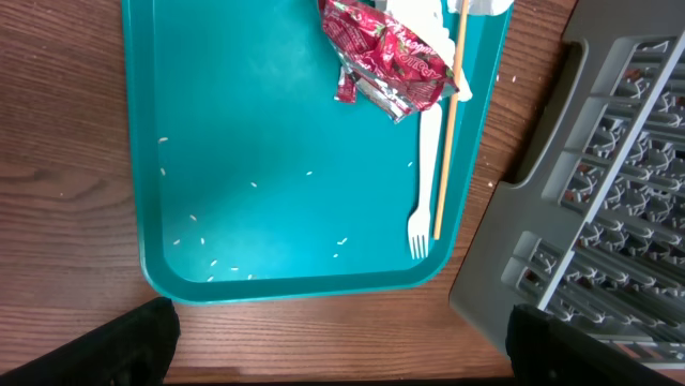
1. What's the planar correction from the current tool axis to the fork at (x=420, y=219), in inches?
Shift 3in right and 4in down.
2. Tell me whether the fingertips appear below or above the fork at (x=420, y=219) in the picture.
The fingertips appear below the fork at (x=420, y=219) in the picture.
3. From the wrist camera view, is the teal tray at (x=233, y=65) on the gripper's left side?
Yes.
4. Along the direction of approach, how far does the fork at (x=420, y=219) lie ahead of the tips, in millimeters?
The fork at (x=420, y=219) is 242mm ahead.
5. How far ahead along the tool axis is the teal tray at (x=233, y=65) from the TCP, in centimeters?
Around 21cm to go.
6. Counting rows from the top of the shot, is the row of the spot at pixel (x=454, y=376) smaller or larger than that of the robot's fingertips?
The row number is larger for the spot at pixel (x=454, y=376).
